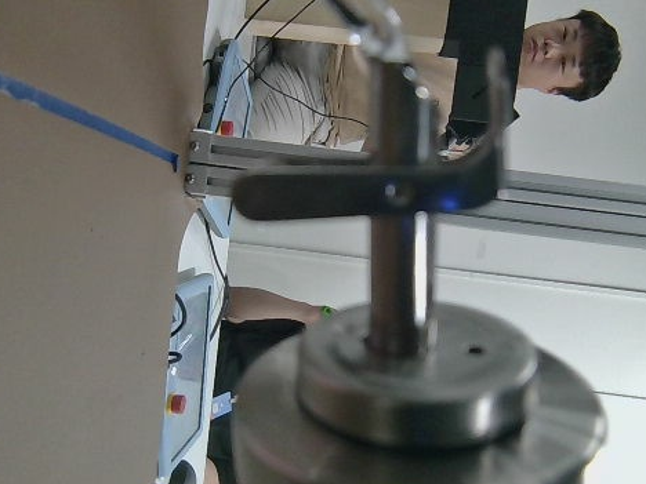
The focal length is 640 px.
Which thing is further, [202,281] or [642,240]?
[202,281]

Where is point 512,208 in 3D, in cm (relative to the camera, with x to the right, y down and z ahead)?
(18.4, -3.2, 61.8)

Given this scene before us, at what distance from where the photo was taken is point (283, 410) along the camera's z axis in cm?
15.6

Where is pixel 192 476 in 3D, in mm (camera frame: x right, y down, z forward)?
(-235, 424, 1138)

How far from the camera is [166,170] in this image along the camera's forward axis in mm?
601

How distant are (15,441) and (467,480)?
34.2 centimetres

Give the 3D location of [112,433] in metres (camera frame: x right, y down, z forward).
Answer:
(-0.179, 0.164, 0.540)

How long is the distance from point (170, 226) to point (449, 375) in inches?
20.56

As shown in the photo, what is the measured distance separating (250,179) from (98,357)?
0.40m

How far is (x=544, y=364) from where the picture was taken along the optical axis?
175 millimetres

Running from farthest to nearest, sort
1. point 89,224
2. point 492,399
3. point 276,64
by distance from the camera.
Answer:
point 276,64, point 89,224, point 492,399

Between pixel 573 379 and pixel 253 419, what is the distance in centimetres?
8.6

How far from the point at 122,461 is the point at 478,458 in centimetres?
50.8

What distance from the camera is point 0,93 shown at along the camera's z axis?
336mm

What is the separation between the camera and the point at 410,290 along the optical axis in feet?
0.50

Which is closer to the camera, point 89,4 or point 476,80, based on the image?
point 89,4

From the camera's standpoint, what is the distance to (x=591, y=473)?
14.2cm

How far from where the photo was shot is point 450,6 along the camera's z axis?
49.89 inches

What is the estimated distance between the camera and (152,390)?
63.3 cm

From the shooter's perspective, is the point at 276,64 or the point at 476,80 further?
the point at 276,64

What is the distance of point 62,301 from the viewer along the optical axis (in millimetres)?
428

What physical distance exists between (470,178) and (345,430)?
2.57 inches

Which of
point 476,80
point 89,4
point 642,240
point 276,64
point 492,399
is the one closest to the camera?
point 492,399
